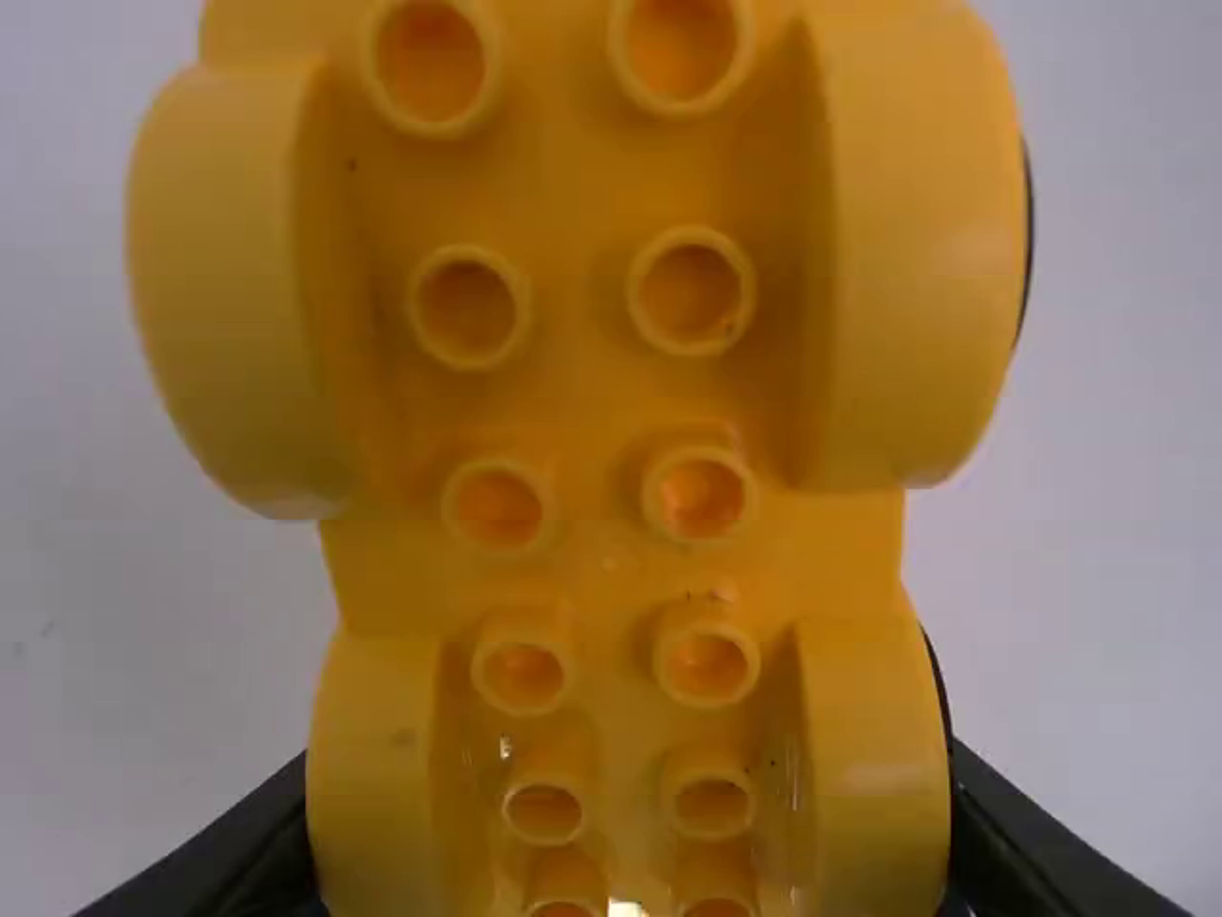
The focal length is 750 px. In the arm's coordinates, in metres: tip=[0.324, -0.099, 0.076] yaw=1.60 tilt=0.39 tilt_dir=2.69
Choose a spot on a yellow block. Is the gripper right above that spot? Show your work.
Yellow block: at (596, 304)
Spot straight below the gripper: (631, 736)
Error right in the picture ~ -0.008 m
Error up in the picture ~ 0.051 m
Picture right, in the arm's axes = (cos(yaw), sin(yaw)) = (cos(1.60), sin(1.60)) = (-0.029, 1.000)
Picture up, in the arm's axes = (-sin(yaw), cos(yaw)) = (-1.000, -0.029)
Move = error right * picture right + error up * picture up = -0.008 * (-0.029, 1.000) + 0.051 * (-1.000, -0.029) = (-0.051, -0.009) m
Target = tip + move = (0.324, -0.099) + (-0.051, -0.009) = (0.273, -0.108) m
Distance to move = sqrt((-0.051)**2 + (-0.009)**2) = 0.052 m
Lined up (within 0.02 m)? 0.052 >= 0.02, so no
